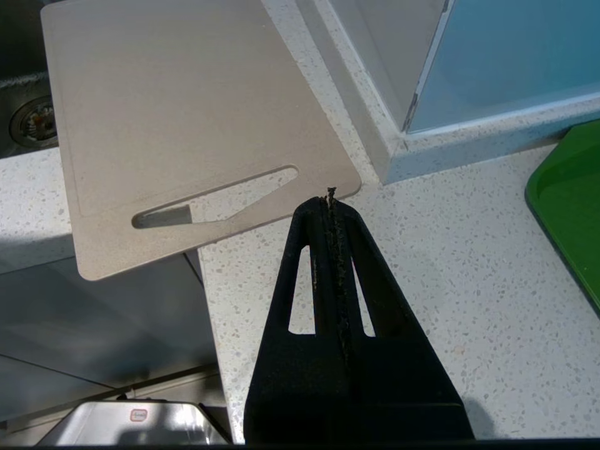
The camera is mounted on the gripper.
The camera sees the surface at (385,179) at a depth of 350 mm.
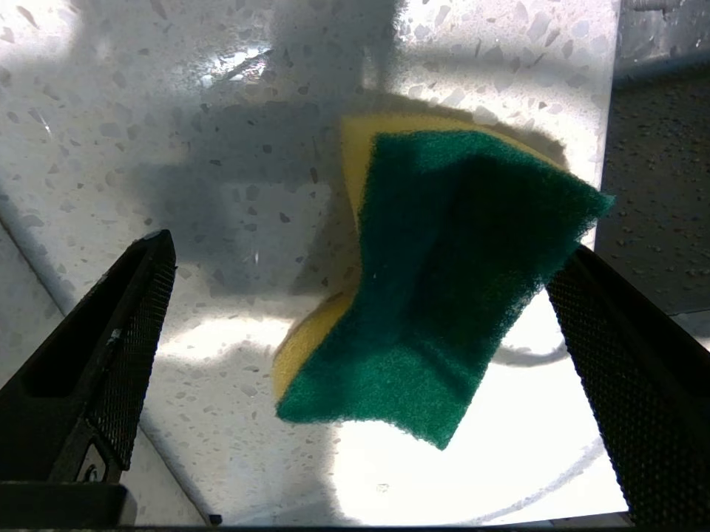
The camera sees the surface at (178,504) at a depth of 186 mm.
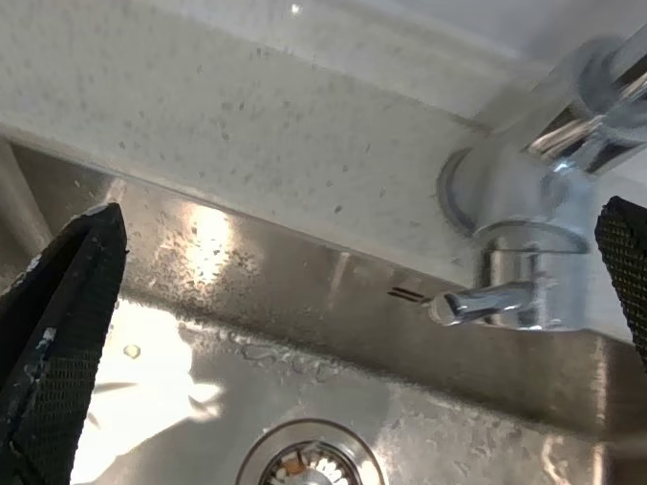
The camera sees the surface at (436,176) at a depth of 358 mm.
